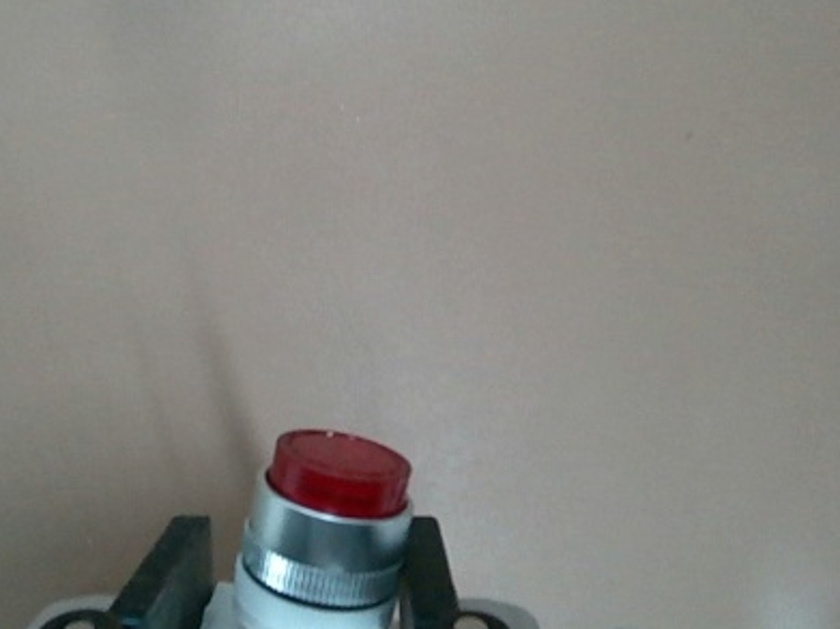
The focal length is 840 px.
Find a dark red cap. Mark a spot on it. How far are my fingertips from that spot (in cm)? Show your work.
Where the fingertips would meet: pixel (300, 592), depth ≈ 16.4 cm
Dark red cap: pixel (338, 473), depth ≈ 13.2 cm
Ahead = object depth − fingertip depth = 13.2 − 16.4 = -3.2 cm
Right of the fingertips ≈ 0.8 cm
Down from the fingertips ≈ -3.1 cm
Straight-line distance = √(ahead² + right² + down²) = √((-3.2)² + 0.8² + (-3.1)²) = 4.5 cm
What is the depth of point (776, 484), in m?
0.476
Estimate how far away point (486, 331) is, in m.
0.445
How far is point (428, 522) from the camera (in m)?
0.158
